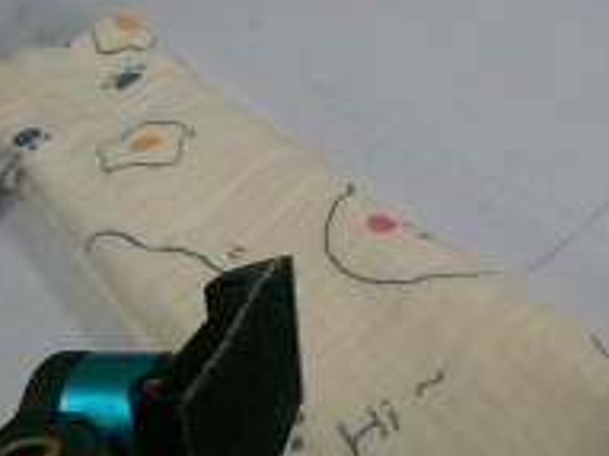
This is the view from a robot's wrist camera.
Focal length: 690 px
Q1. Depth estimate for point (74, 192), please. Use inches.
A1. 9.0

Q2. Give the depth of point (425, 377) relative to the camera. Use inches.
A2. 6.0

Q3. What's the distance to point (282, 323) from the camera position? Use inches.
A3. 3.9

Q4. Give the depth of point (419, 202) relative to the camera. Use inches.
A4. 8.5

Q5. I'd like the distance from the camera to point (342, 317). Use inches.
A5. 6.6

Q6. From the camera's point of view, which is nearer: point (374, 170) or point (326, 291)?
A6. point (326, 291)

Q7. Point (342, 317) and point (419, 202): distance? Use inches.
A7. 2.4

